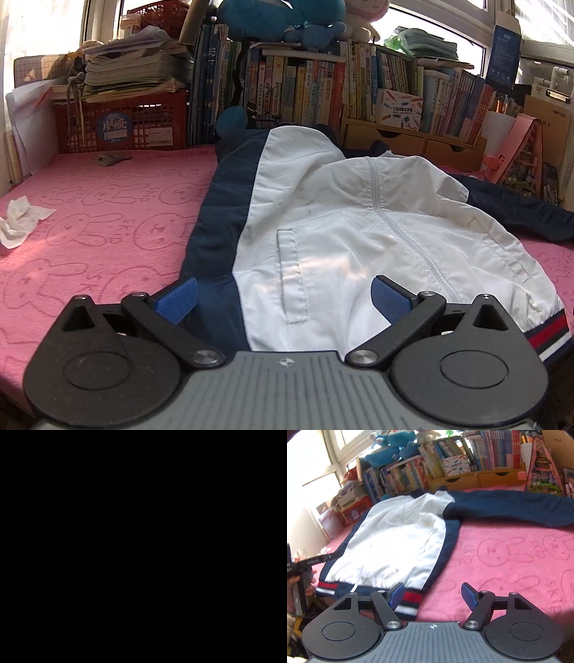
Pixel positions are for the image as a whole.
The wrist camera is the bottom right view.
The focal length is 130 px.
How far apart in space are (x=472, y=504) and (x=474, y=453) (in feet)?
1.199

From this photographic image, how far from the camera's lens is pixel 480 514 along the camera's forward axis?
0.990 ft

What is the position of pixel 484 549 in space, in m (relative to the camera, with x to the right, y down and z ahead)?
(0.094, -0.006, 0.241)

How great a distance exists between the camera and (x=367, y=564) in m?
0.291

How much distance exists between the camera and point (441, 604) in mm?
181

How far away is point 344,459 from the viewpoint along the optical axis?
717 millimetres

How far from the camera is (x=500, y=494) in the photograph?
13.68 inches

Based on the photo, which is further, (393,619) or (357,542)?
(357,542)

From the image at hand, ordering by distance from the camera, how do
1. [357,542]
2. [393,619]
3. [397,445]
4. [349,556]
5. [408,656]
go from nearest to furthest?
[408,656] → [393,619] → [349,556] → [357,542] → [397,445]

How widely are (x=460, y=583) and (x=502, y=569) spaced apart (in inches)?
2.74

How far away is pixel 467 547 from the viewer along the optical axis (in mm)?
260

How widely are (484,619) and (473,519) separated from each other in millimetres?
312

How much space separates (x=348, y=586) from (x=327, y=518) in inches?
32.24

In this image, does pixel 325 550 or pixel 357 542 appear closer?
pixel 357 542

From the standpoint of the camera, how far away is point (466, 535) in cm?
29.5

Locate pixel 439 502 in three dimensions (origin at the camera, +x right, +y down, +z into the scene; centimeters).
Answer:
(1.6, -13.9, 35.5)

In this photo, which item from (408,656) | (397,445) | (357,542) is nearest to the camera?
(408,656)

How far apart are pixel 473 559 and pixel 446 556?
48 millimetres

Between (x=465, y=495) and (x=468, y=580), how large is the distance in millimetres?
327

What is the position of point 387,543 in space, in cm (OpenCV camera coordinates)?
(-12.8, -2.9, 35.8)

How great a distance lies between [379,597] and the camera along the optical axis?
0.083m

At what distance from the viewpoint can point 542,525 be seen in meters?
0.238
